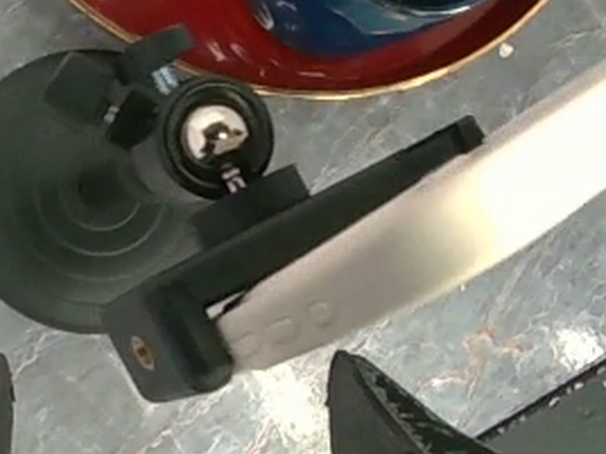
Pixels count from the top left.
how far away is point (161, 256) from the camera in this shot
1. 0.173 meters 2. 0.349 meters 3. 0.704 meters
2.
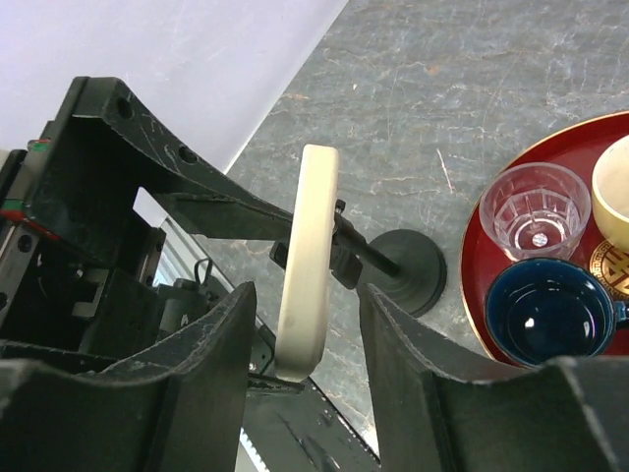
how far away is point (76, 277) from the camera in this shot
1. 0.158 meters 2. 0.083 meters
1.
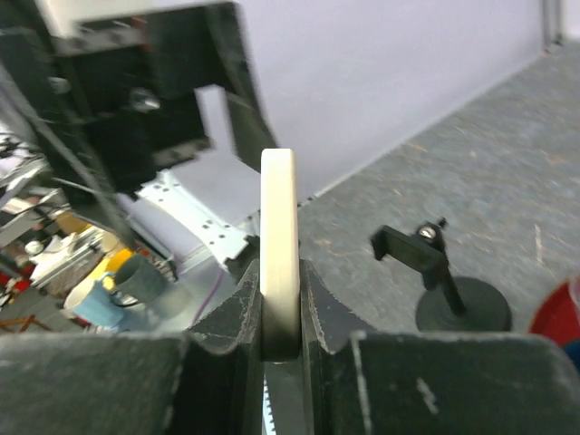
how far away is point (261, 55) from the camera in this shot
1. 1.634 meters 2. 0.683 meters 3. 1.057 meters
2.
